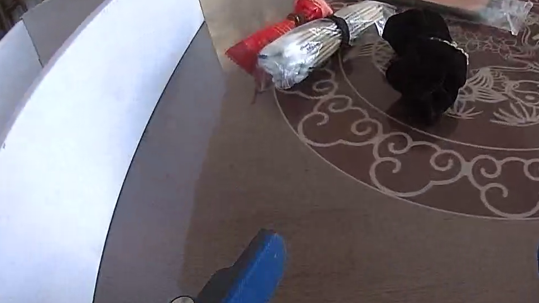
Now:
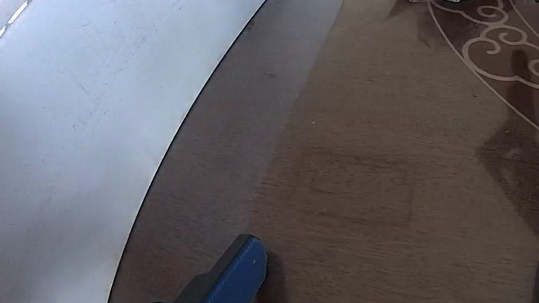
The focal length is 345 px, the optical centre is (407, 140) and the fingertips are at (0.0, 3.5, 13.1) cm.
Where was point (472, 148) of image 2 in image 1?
[305, 209]
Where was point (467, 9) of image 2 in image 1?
[304, 88]
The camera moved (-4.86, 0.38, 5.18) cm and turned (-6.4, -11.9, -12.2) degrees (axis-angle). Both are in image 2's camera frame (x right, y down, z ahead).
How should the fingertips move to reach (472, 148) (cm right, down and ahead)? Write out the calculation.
In image 1: (305, 209)
Lens distortion: small
Corrected for the turn = (305, 209) rotated by (6.4, 11.9, 12.2) degrees = (372, 153)
Shift in x = 372 - 472 = -100 px
Pixels from centre = 372 - 407 = -35 px
Depth = (focal length * move right - pixels from centre * move ahead) / shift = (345 * (-4.86) - (-35) * 5.18) / (-100) = (-1676.7 - (-181.3)) / (-100) = -1495.4 / (-100) = 15.0 cm
Right of the camera = (x - centre x) * depth / focal length = (472 - 407) * 15.0 / 345 = 2.8 cm
Down from the camera = (y - centre y) * depth / focal length = (148 - 140) * 15.0 / 345 = 0.3 cm
Offset = (right, down, depth) - fingertips = (2.8, 0.3, 15.0) - (0.0, 3.5, 13.1) = (2.8, -3.2, 1.9) cm
Is that point where the fingertips would close? no
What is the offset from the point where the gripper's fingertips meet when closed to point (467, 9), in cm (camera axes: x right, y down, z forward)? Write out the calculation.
In image 1: (304, 88)
Lens distortion: too large to triangulate
Estimated depth ≈ 20.0 cm
Right of the camera ≈ 3.7 cm
Down from the camera ≈ -8.2 cm
Offset = (right, down, depth) - fingertips = (3.7, -8.2, 20.0) - (0.0, 3.5, 13.1) = (3.7, -11.7, 6.9) cm
Is that point where the fingertips would close? no
